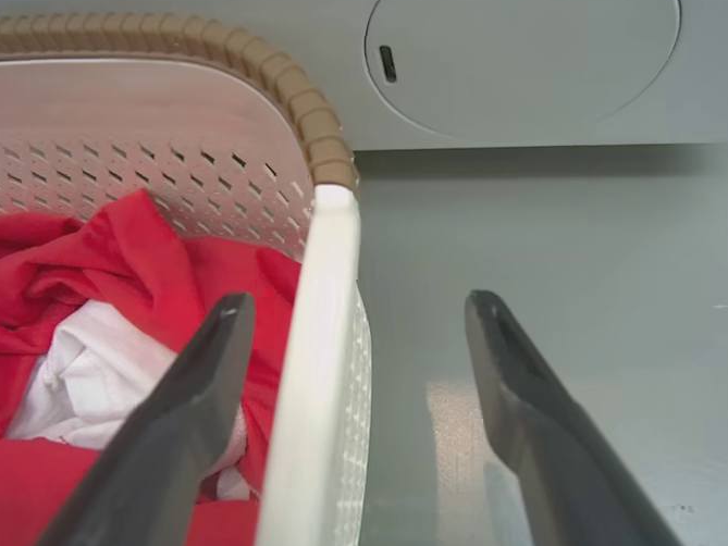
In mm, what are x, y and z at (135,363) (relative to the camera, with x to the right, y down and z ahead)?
(-81, 32, 191)

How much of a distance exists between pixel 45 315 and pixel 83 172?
0.063 meters

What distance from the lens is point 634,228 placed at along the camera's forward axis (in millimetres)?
256

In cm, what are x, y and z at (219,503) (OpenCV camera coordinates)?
(-4.8, 7.6, 17.5)

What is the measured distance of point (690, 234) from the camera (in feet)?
0.817

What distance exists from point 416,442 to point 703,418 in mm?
120

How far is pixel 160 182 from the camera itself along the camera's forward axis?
20.6 centimetres

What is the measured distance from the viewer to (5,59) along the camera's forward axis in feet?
0.562

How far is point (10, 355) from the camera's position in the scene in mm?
219

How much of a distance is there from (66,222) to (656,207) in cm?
27.1

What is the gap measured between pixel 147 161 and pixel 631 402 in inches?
8.52

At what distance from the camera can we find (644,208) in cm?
26.0

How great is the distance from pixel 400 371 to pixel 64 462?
13.8 centimetres

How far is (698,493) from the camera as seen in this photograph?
7.97 inches

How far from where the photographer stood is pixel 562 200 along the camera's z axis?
0.891ft

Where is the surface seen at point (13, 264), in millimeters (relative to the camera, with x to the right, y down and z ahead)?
(-139, -3, 215)

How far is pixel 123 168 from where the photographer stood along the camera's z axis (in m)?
0.205
